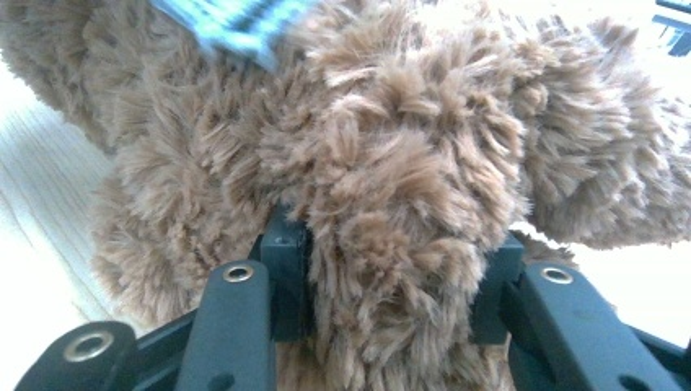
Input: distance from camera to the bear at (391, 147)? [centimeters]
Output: 7.2 cm.
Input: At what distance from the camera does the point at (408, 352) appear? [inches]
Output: 2.9 in.
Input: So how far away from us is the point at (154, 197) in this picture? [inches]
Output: 3.9 in.
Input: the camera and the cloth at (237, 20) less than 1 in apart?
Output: No.
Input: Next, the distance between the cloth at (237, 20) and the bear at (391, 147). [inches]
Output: 2.0 in.
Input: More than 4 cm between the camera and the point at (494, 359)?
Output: Yes.
